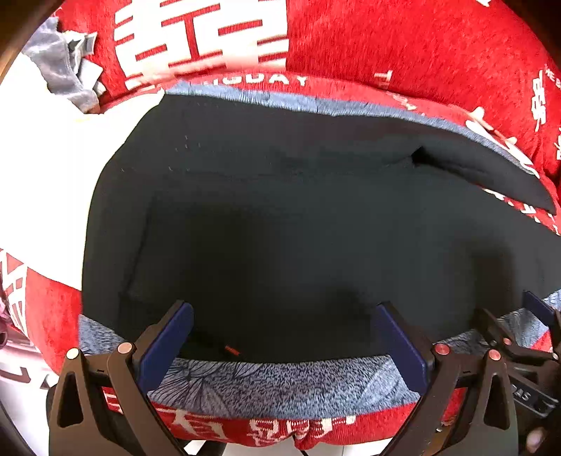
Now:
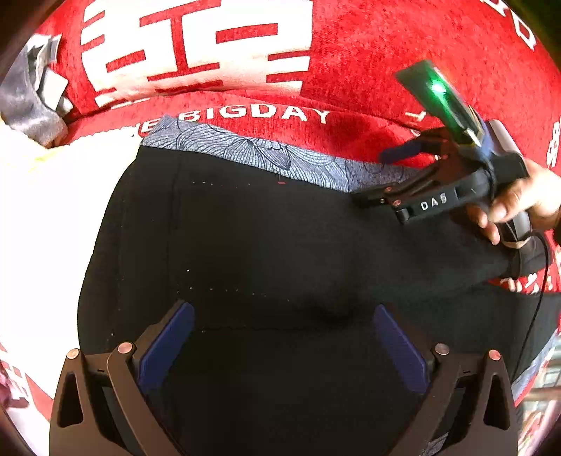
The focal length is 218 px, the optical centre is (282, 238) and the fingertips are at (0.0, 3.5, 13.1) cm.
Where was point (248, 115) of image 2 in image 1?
[243, 81]
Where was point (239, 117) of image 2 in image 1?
[236, 83]
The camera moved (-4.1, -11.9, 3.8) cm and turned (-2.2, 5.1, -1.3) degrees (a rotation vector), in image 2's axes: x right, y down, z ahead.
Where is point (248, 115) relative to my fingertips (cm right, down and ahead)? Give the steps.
Match in image 1: (243, 81)
Lens distortion: too large to triangulate
Estimated depth ≈ 22.9 cm
Right of the camera ≈ -4.1 cm
Down from the camera ≈ -14.7 cm
From the fingertips = (right, down, depth) - fingertips = (-4.1, -14.7, 22.9) - (0.0, 3.5, 13.1) = (-4.1, -18.2, 9.8) cm
Would closing now pinch that exact spot? no
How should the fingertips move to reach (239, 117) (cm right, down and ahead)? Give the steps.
Match in image 1: (236, 83)
Lens distortion: too large to triangulate
Estimated depth ≈ 22.7 cm
Right of the camera ≈ -5.1 cm
Down from the camera ≈ -14.3 cm
From the fingertips = (right, down, depth) - fingertips = (-5.1, -14.3, 22.7) - (0.0, 3.5, 13.1) = (-5.1, -17.8, 9.6) cm
Would closing now pinch that exact spot? no
